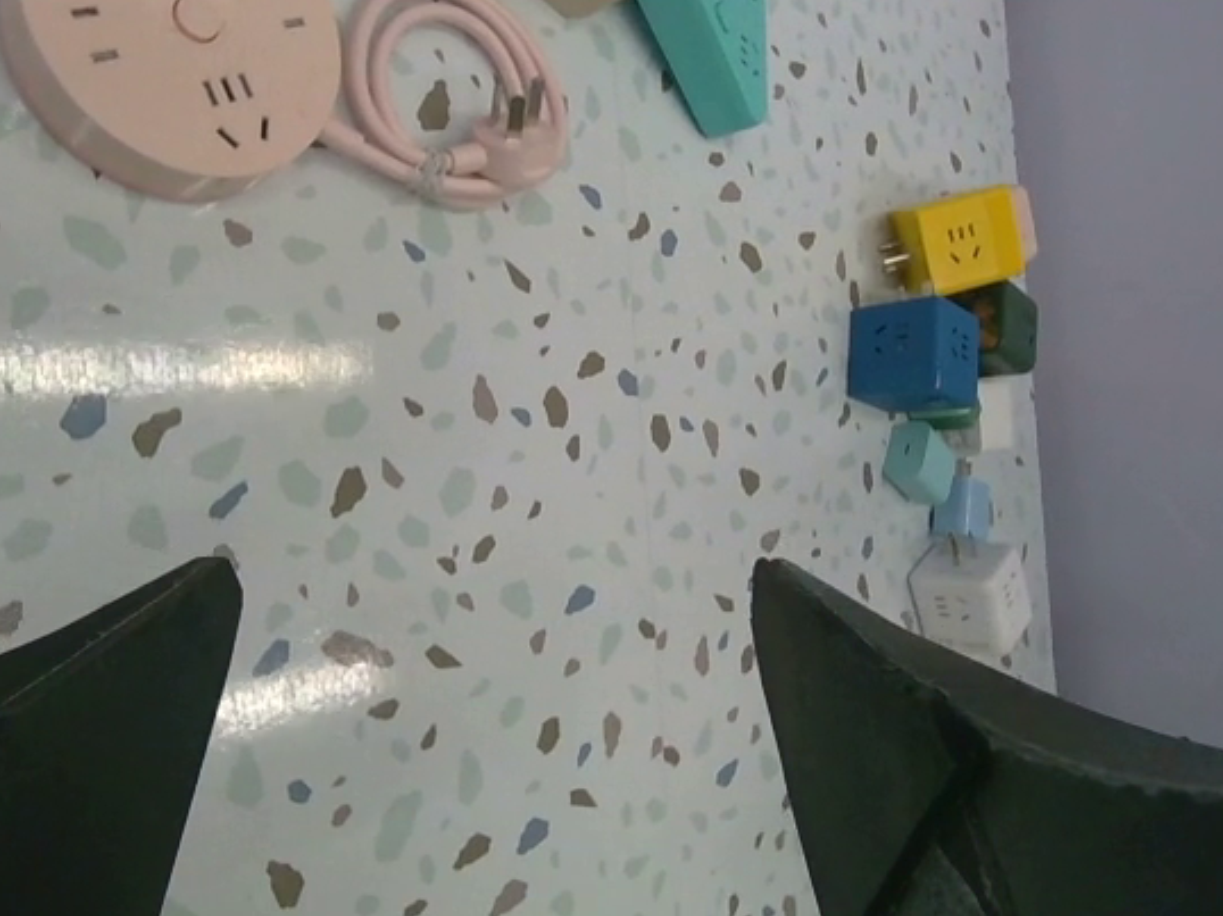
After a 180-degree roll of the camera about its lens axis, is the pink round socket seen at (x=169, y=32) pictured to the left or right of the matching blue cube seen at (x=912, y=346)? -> right
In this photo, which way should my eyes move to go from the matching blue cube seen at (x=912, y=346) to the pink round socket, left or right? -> left
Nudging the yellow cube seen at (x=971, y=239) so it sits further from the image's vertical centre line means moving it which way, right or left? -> right
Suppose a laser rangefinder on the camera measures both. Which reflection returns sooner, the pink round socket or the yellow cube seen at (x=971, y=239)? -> the pink round socket
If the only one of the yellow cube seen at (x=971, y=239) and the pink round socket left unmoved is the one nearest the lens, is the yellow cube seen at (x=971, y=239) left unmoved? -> no
